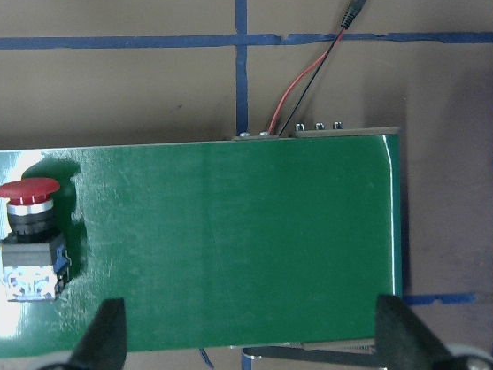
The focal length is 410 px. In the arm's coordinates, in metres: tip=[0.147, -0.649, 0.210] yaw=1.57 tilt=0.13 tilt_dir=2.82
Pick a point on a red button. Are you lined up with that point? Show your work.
Red button: pixel (26, 192)
Where the gripper would land: (227, 238)
Gap right in the image ≈ -0.136 m
Gap up in the image ≈ 0.038 m
Image right, in the arm's axes = (cos(yaw), sin(yaw)) = (cos(1.57), sin(1.57)) = (0.001, 1.000)
Image up, in the arm's axes = (-sin(yaw), cos(yaw)) = (-1.000, 0.001)
Move = gap right × image right + gap up × image up = -0.136 × (0.001, 1.000) + 0.038 × (-1.000, 0.001) = (-0.038, -0.136) m
New position = tip + move = (0.147, -0.649) + (-0.038, -0.136) = (0.109, -0.785) m
Length of the move = √((-0.038)² + (-0.136)²) = 0.141 m
Lined up (within 0.02 m)? 0.141 ≥ 0.02, so no
